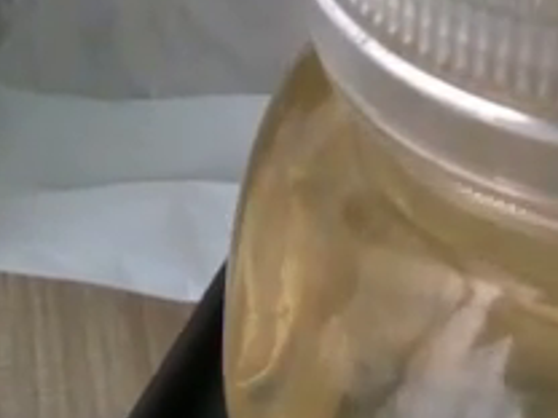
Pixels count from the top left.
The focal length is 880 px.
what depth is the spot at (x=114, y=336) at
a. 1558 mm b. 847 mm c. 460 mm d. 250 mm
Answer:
d
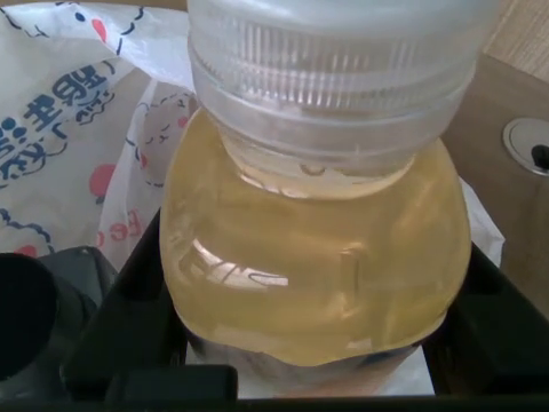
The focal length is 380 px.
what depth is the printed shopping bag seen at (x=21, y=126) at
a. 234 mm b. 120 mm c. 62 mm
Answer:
a
